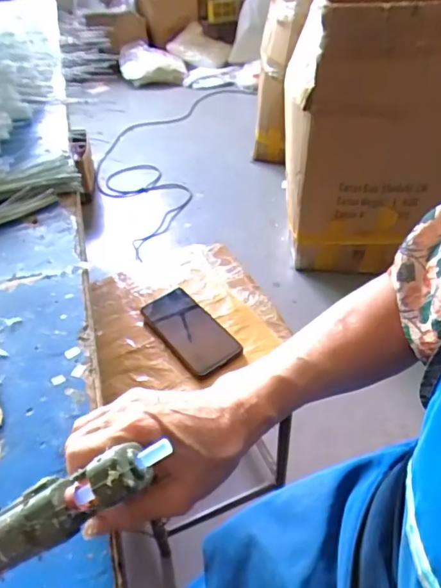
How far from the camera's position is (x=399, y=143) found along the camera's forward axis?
3.651 ft

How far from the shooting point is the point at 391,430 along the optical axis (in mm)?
1092

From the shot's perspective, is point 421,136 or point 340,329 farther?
point 421,136

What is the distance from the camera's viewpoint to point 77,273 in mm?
474

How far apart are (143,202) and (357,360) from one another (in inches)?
64.32

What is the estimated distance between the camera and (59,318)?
429mm

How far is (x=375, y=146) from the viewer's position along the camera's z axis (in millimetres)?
1133

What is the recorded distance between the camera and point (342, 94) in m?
1.070

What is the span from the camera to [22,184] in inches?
22.54

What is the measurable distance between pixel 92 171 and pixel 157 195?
318 millimetres

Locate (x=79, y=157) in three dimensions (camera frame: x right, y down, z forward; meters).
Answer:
(-0.584, -0.563, 1.892)

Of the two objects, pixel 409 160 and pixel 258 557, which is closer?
pixel 258 557

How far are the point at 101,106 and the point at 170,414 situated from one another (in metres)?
2.719

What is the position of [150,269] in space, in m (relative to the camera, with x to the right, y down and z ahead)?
(-0.245, -0.086, 1.600)

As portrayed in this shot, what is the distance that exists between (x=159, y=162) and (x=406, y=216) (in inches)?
48.00

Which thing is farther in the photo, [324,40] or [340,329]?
[324,40]

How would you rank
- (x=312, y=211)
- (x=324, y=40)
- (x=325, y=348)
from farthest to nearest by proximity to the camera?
(x=312, y=211) > (x=324, y=40) > (x=325, y=348)

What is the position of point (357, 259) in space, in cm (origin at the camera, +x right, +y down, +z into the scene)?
(42.1, -10.8, 140.9)

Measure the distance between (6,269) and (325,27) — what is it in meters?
0.796

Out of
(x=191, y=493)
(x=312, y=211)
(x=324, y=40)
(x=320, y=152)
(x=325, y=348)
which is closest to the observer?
(x=191, y=493)

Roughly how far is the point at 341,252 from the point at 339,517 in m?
1.102

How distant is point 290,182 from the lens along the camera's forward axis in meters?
1.378

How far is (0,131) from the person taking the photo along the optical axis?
700 millimetres
